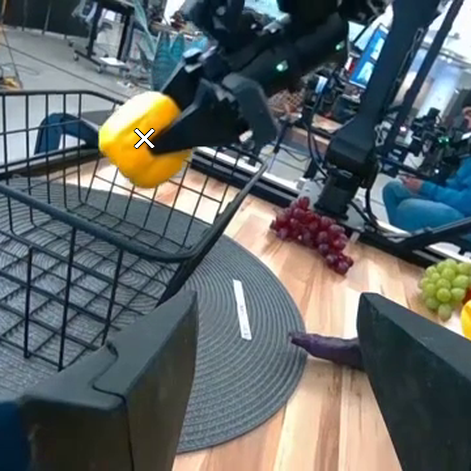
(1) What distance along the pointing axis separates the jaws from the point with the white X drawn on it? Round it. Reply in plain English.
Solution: 0.22 meters forward.
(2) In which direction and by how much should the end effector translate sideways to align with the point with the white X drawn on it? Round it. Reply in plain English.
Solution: Looks like 0.09 meters to the left.
